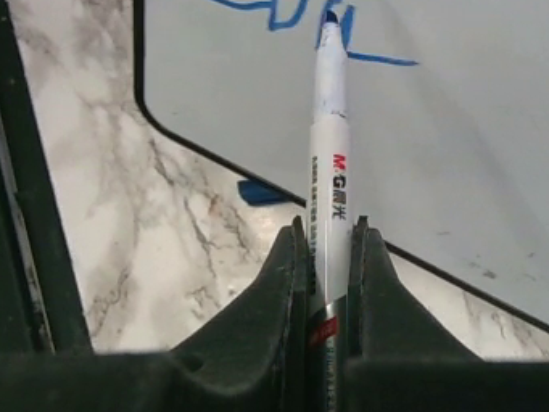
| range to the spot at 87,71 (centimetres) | 39.2 |
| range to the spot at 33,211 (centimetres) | 39.9 |
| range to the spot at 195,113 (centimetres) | 29.3 |
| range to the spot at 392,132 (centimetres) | 24.3 |
